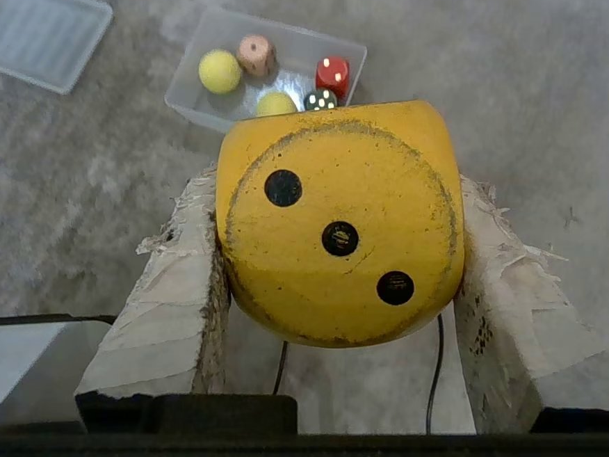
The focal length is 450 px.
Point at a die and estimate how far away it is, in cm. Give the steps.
Location: (331, 73)
Opposite edges: (332, 56), (332, 91)
Span in the image = 91 - 56 = 35 px
Real span ≈ 5.3 cm
Distance = focal length * real span / span in the image = 450 * 5.3 / 35 = 68.1 cm
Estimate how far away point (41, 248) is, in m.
0.699
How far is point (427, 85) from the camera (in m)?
0.703
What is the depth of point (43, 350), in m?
0.412
